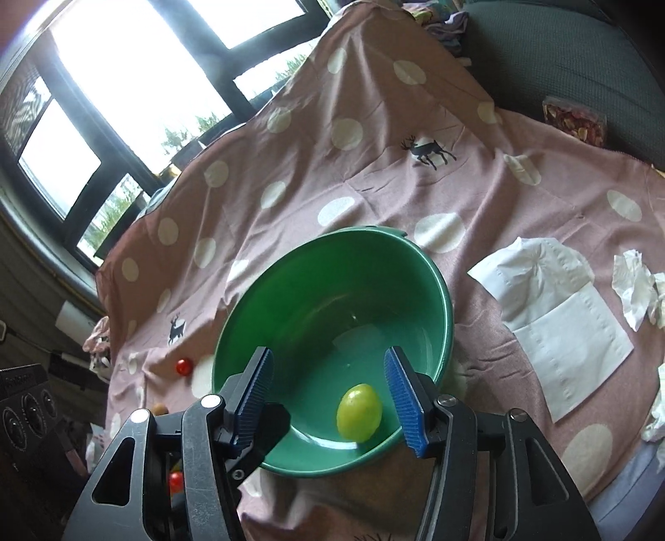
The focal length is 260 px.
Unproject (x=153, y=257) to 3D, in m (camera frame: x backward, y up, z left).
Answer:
(-0.566, 0.075, 0.477)

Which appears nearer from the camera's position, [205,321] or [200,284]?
[205,321]

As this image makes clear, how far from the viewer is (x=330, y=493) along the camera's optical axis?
159mm

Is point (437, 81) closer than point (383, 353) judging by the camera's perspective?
No

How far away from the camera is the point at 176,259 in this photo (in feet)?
1.854

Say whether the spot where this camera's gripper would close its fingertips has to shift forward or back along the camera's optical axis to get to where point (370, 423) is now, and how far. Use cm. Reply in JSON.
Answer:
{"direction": "forward", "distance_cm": 3.2}

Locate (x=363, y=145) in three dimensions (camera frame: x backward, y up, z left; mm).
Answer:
(-430, 263, -59)

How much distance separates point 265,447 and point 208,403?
3.7cm

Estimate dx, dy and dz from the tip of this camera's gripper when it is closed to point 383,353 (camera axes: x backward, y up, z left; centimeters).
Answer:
(-9.3, -2.5, -4.5)

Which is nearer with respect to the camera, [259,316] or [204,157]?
[259,316]

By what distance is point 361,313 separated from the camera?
25.4 cm

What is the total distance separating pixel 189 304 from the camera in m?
0.474

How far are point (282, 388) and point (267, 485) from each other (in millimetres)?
104

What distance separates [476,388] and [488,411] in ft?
0.071

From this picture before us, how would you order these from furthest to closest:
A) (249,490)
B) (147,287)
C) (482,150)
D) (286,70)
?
(286,70), (147,287), (482,150), (249,490)

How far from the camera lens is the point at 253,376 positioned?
0.090 m

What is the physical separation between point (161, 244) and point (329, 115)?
0.516 m

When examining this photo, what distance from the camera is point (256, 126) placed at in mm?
511

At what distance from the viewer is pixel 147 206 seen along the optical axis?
1.919ft

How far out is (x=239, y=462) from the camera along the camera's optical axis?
0.077 m

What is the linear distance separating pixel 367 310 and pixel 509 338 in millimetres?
139

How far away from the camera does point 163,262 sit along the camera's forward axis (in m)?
0.571

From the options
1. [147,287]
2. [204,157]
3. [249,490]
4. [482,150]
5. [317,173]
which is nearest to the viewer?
[249,490]

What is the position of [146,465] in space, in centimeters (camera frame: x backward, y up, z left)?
(-4.4, -5.0, 5.2)

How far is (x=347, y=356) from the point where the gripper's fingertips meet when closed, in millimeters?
116

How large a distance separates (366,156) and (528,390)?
0.437 metres

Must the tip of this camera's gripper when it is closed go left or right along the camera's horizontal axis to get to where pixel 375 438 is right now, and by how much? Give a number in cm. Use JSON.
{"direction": "right", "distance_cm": 3.2}
